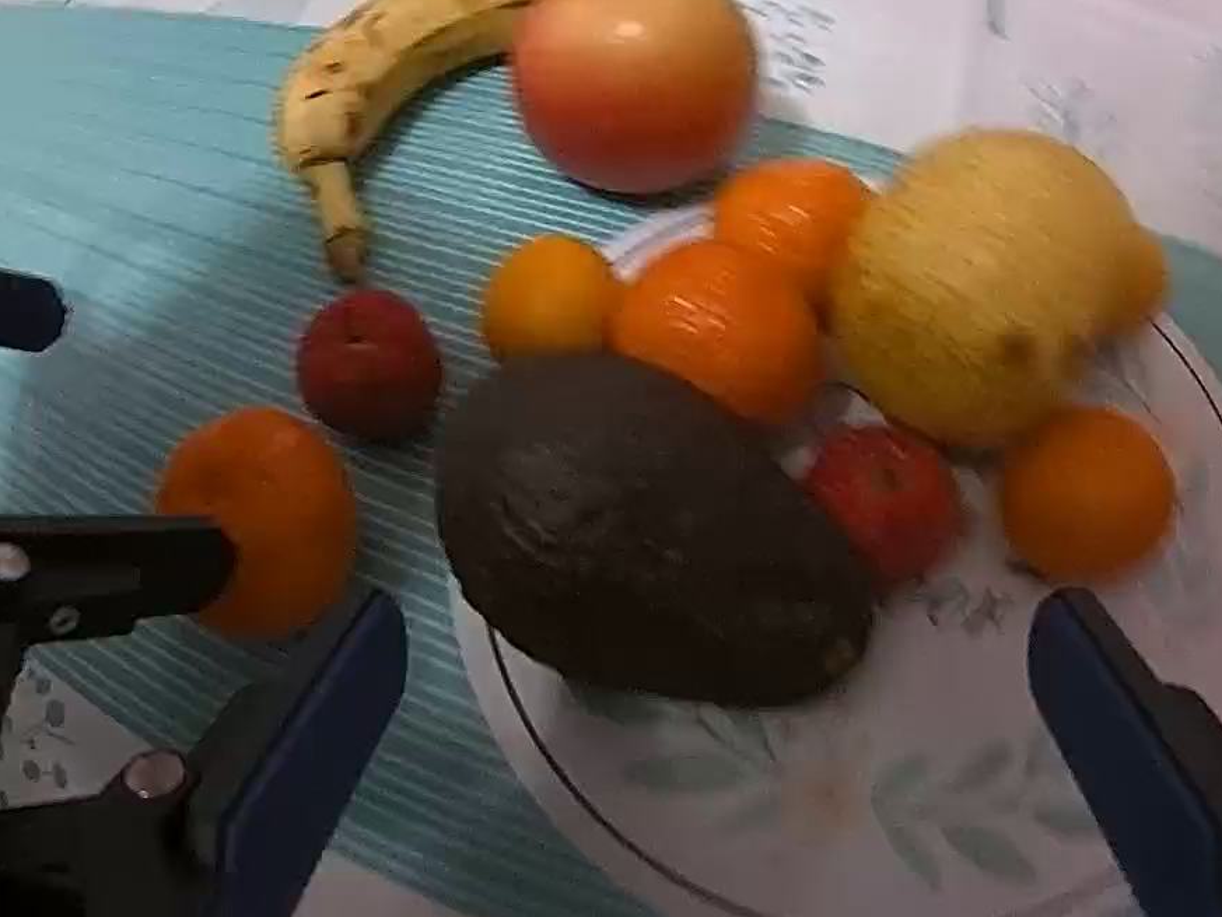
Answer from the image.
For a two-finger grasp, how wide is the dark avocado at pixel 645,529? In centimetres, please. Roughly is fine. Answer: Somewhere near 5 cm.
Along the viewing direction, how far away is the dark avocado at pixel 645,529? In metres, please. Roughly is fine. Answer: The dark avocado at pixel 645,529 sits about 0.13 m away.
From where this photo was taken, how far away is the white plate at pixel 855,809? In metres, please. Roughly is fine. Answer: I'd say 0.15 m.
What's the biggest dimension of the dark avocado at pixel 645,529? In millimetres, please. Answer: Roughly 82 mm.
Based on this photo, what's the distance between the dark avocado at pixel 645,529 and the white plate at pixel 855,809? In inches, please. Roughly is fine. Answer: 3 in or so.
